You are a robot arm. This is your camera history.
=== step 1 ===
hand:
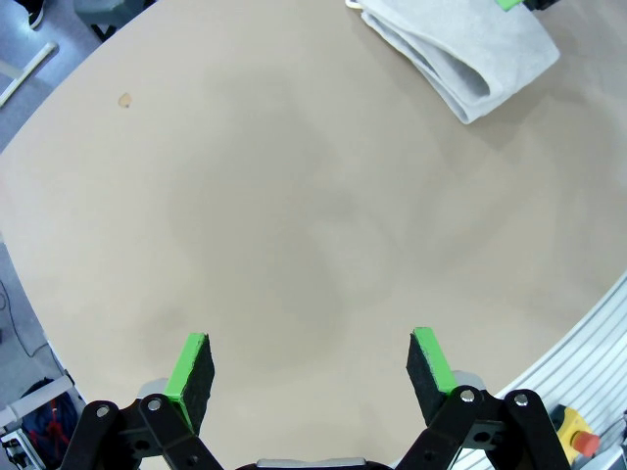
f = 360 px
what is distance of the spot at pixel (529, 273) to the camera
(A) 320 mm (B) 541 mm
A
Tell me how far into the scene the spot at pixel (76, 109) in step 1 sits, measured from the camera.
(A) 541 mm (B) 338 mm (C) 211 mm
B
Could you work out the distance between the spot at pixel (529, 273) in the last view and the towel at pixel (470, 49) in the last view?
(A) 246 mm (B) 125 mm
A
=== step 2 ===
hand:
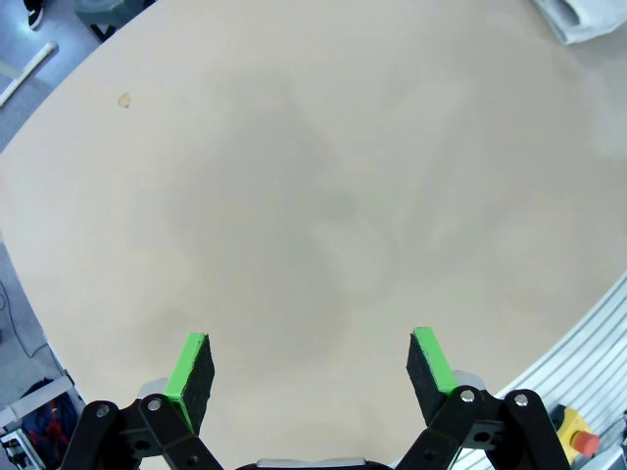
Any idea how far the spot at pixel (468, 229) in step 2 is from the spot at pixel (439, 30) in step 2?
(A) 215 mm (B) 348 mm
A
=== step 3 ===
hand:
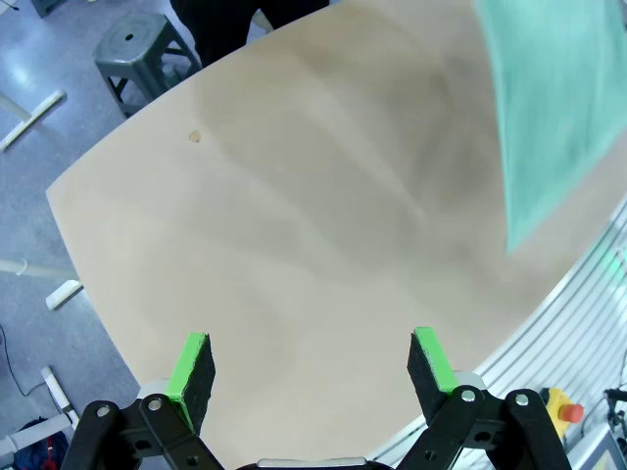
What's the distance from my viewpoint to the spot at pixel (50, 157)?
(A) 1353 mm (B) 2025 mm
A
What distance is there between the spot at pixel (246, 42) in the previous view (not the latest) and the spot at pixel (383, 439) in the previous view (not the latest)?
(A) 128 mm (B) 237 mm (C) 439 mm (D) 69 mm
C
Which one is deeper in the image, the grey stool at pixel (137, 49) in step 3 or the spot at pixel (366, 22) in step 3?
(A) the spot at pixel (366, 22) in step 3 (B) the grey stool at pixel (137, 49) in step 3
B
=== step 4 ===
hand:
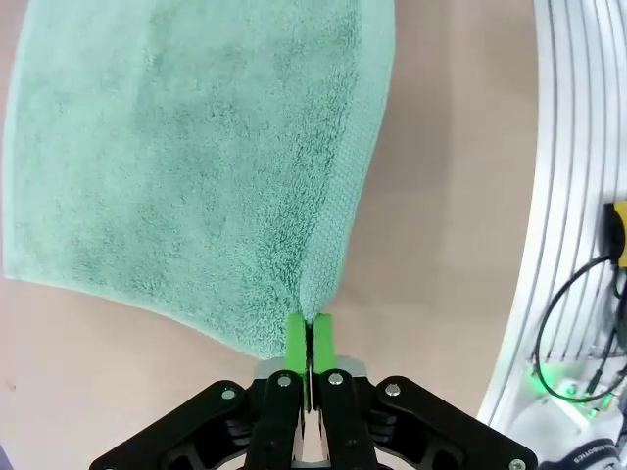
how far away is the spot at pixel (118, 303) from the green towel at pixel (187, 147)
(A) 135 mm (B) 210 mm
A
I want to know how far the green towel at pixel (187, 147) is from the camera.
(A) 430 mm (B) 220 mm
B
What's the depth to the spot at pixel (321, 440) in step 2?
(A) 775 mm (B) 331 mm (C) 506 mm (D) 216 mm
B
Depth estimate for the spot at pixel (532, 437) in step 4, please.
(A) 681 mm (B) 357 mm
B
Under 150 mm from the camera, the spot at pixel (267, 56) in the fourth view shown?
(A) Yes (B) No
B
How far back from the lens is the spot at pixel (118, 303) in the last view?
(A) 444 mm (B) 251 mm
B
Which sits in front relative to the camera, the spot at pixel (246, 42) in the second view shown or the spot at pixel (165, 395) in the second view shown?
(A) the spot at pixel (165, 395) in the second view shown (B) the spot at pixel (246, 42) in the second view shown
A
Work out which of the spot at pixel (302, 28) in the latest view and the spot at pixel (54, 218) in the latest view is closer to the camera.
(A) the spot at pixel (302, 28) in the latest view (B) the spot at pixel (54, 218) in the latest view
A
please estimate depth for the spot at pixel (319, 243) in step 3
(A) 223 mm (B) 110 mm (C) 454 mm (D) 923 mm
C
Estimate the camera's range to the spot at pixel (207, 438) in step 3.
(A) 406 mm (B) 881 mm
A
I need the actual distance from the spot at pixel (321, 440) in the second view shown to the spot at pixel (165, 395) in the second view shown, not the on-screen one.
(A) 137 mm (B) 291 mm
B
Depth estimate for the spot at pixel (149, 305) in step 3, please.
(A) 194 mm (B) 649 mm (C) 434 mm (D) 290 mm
C
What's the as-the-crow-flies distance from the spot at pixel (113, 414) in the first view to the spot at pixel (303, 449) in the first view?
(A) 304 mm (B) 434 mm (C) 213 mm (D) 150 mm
A
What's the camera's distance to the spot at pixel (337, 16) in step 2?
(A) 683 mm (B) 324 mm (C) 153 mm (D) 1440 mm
B
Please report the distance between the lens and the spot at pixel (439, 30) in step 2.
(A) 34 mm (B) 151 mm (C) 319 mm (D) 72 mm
C
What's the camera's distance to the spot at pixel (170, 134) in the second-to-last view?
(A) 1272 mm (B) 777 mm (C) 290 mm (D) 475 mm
D
